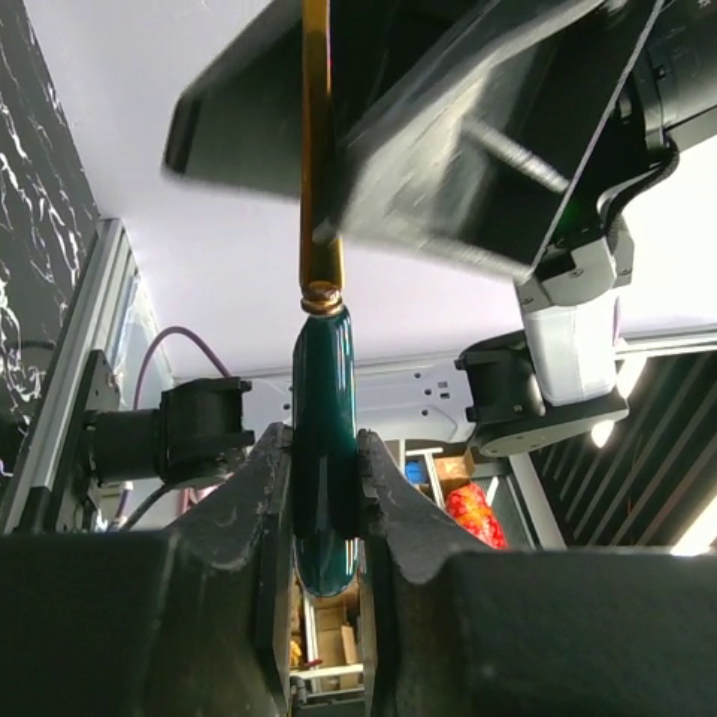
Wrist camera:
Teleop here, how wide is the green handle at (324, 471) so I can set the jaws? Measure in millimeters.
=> 13 mm
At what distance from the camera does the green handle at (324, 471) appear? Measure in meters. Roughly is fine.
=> 0.12 m
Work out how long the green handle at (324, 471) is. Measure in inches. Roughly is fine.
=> 2 in
